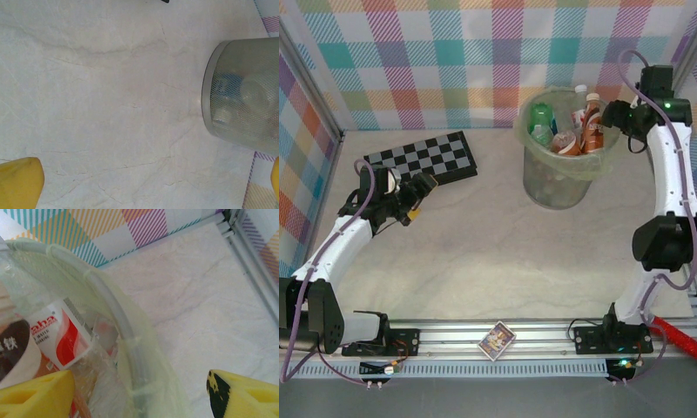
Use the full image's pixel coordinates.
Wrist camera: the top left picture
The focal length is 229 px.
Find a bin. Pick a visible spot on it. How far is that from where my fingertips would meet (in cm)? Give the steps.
Where the fingertips would meet: pixel (156, 169), depth ≈ 9.3 cm
Bin: pixel (263, 94), depth ≈ 35.7 cm
Ahead = object depth - fingertip depth = 35.7 - 9.3 = 26.4 cm
Right of the fingertips ≈ 17.0 cm
Down from the fingertips ≈ -1.8 cm
Total distance = sqrt(ahead^2 + right^2 + down^2) = sqrt(26.4^2 + 17.0^2 + (-1.8)^2) = 31.5 cm
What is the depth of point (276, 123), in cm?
34.6
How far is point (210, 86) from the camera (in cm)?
41.8
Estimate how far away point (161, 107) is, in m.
0.342
